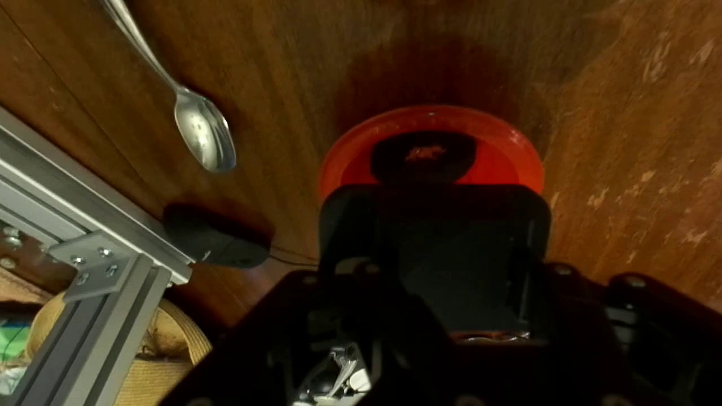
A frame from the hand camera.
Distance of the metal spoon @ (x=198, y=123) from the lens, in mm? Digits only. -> 295
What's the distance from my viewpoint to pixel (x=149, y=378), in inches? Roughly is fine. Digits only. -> 20
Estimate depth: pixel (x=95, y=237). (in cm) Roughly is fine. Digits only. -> 36
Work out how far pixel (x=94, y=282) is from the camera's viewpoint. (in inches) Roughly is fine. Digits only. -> 15
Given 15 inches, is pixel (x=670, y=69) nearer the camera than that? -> Yes
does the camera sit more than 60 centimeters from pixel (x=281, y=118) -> No
